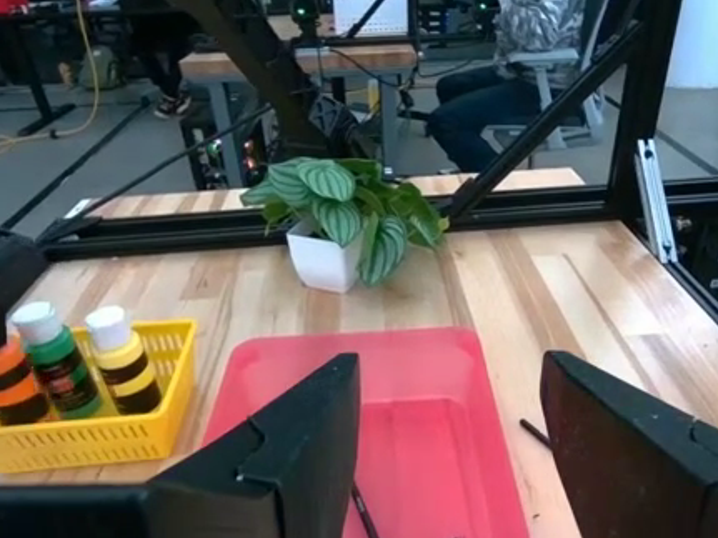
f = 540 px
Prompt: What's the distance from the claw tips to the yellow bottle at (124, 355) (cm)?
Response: 36.6

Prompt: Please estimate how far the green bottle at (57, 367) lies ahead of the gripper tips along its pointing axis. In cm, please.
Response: 26.2

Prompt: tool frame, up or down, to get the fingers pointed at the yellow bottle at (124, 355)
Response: down

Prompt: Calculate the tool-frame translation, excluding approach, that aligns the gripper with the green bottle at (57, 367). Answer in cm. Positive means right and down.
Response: [-27.9, 14.2]

